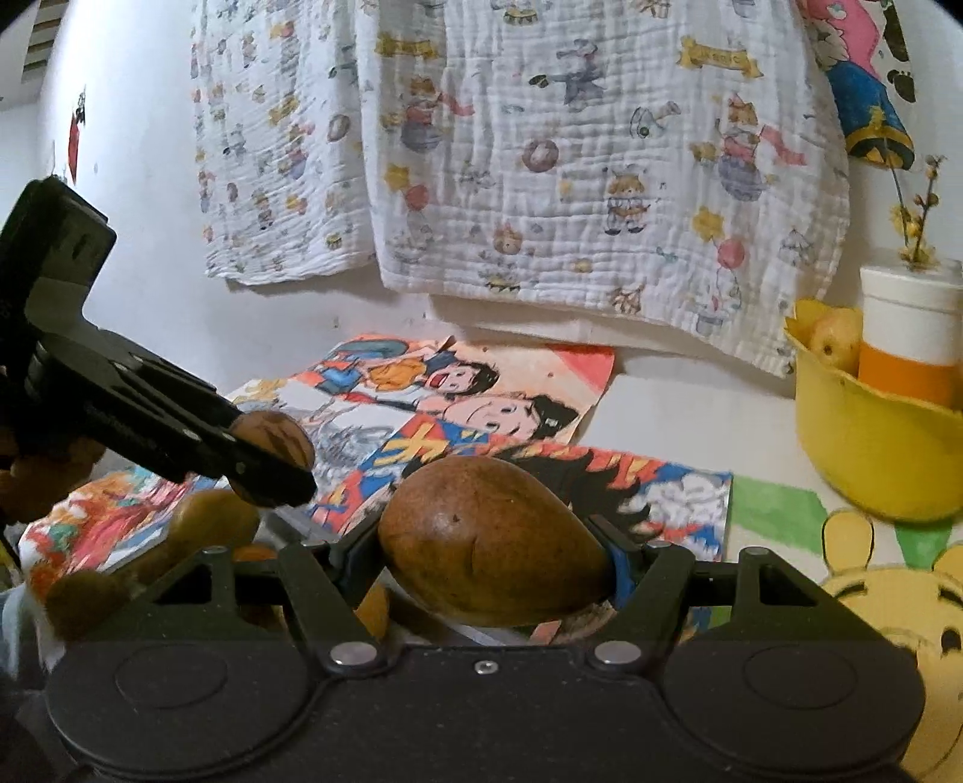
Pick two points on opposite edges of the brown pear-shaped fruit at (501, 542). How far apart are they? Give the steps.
Physical size ≈ 4.4 cm
Edges: (437, 611), (550, 491)
Size in pixels = sqrt((550 - 437)^2 + (611 - 491)^2) = 165 px
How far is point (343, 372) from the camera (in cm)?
51.6
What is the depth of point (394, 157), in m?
0.395
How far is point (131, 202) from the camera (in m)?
0.882
